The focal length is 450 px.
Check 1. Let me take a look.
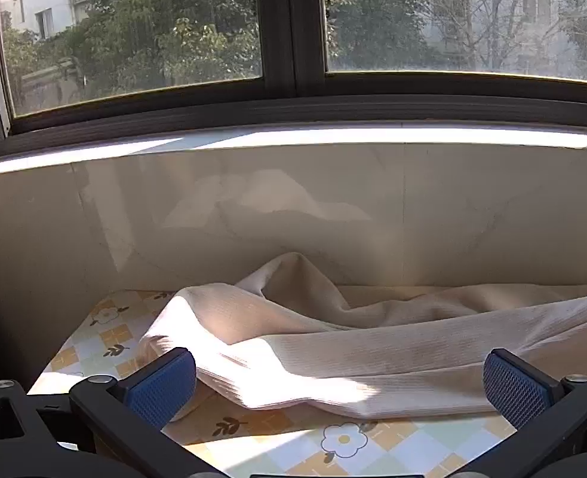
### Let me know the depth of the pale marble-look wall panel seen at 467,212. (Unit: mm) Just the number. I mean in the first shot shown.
630

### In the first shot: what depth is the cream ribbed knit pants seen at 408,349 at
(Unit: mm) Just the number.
604

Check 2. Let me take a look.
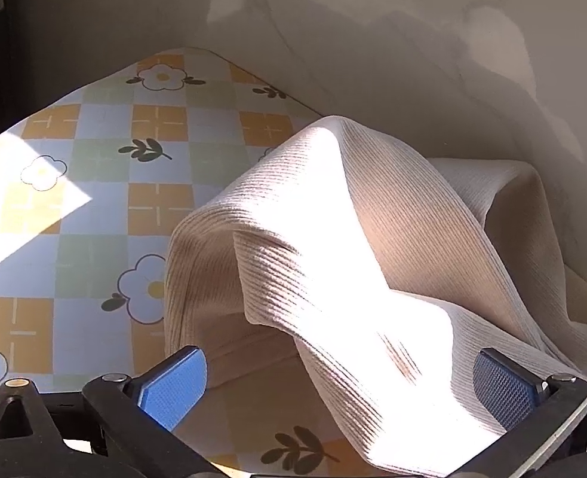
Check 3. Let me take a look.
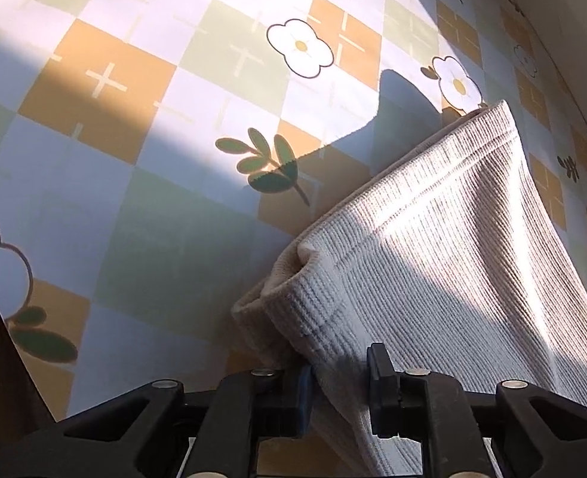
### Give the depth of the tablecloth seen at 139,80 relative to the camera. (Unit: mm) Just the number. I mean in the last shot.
195

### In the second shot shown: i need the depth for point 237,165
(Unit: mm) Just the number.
381

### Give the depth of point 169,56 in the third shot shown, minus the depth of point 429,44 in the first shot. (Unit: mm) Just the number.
-495

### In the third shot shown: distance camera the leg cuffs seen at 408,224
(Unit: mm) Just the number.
214

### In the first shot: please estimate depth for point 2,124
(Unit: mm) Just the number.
842

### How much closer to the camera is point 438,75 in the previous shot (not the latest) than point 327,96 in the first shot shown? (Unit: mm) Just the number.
381

